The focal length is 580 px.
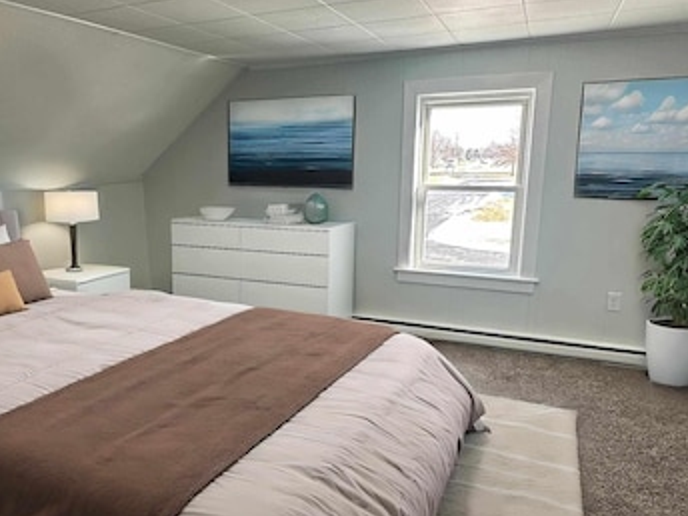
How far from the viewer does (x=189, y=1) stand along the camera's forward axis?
277cm

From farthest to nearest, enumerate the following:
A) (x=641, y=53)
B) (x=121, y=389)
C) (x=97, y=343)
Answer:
(x=641, y=53)
(x=97, y=343)
(x=121, y=389)

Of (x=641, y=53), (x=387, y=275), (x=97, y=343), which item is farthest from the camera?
(x=387, y=275)

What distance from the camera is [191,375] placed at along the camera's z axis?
2.13 m

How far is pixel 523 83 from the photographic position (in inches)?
158

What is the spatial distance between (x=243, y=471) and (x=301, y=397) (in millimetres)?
492

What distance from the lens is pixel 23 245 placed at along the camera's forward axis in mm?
3252

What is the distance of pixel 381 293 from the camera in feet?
15.3

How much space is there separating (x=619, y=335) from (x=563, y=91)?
1.68 metres

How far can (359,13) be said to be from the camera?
3092mm

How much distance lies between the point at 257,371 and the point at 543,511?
4.12ft

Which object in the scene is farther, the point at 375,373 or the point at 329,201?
the point at 329,201

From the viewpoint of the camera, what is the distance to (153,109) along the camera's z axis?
4398 millimetres

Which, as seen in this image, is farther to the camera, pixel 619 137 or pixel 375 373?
pixel 619 137

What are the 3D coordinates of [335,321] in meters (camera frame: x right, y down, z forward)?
(-0.06, 0.32, 2.86)

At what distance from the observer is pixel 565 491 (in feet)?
8.06

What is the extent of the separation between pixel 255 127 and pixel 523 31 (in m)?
2.18

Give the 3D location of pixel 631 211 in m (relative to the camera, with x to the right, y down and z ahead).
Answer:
(1.84, -0.30, 3.88)

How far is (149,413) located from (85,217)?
2.70 m

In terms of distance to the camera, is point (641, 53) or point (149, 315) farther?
point (641, 53)

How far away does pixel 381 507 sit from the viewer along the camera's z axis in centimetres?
160

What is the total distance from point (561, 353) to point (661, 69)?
1.93 metres

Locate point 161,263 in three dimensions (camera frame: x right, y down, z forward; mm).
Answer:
(-1754, 52, 5347)
